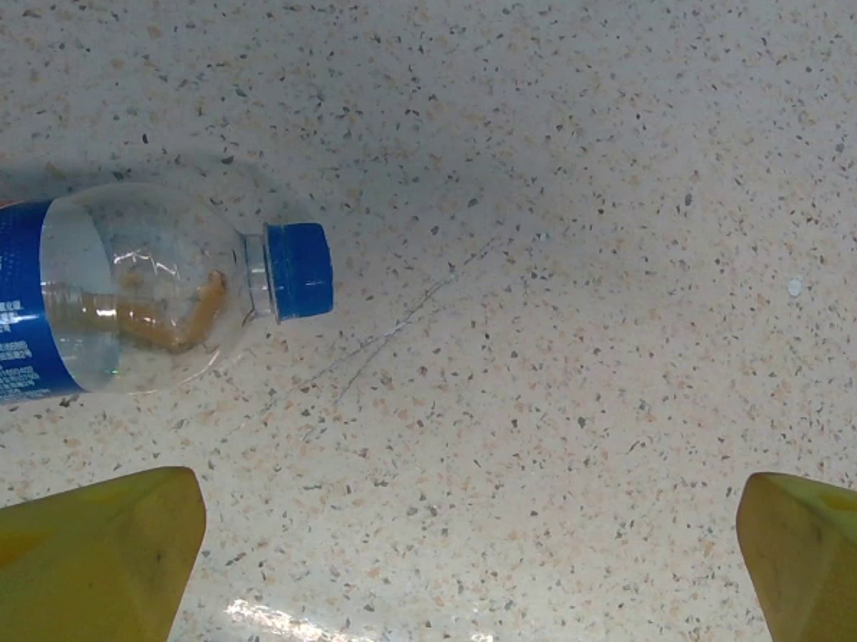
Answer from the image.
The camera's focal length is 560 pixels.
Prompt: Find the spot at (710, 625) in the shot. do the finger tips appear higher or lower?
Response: In the shot, the finger tips appear higher than the spot at (710, 625).

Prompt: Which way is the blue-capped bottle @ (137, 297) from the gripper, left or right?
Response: My answer: left.

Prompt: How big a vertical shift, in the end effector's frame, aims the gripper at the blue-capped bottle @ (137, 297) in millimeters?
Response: It's 4 millimetres up.

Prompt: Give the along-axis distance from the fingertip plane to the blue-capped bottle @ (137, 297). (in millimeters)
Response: That'd be 65 millimetres.

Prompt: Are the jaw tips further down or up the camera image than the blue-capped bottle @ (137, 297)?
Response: The jaw tips are further down in the camera image.

